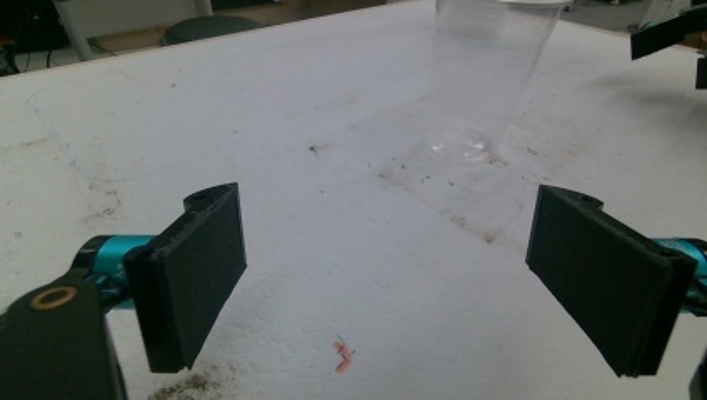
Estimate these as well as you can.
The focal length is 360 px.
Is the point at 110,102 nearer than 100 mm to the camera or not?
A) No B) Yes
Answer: A
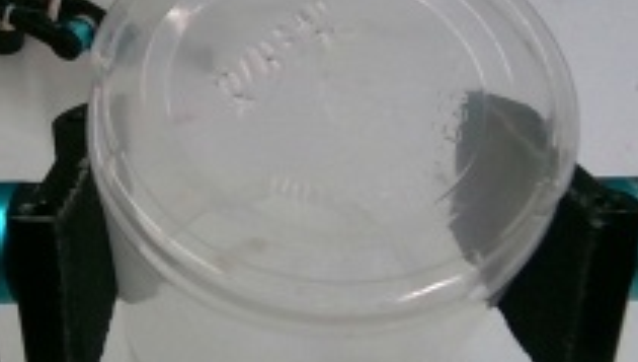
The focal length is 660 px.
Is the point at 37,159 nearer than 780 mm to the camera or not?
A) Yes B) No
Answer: A
